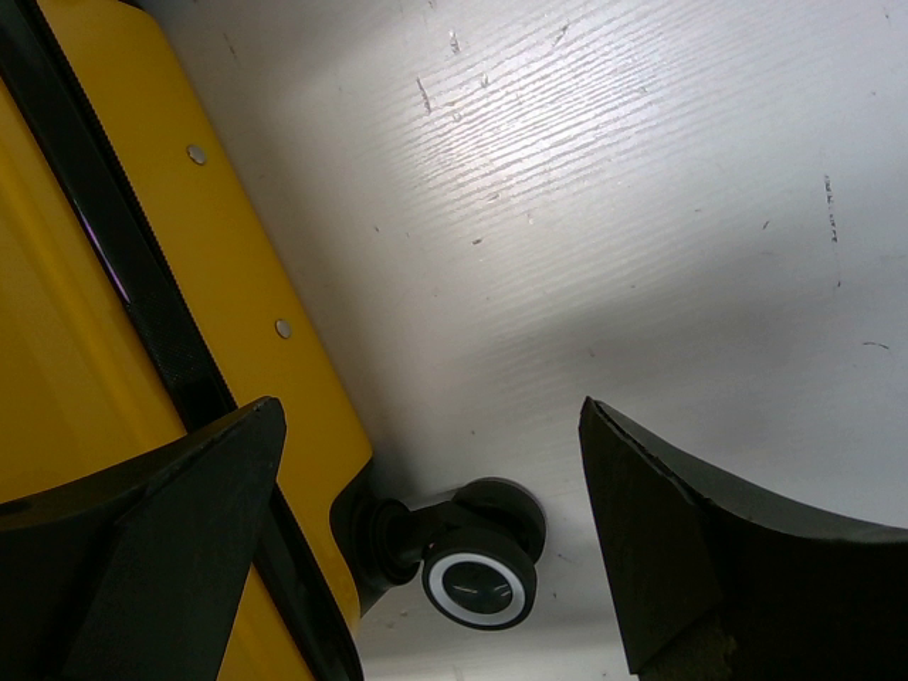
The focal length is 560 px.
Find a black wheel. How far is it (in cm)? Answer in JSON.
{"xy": [502, 502], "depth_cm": 28.0}
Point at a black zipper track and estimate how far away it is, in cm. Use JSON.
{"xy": [36, 71], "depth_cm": 17.1}
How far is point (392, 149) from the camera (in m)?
0.258
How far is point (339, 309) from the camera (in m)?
0.293
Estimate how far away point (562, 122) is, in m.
0.232
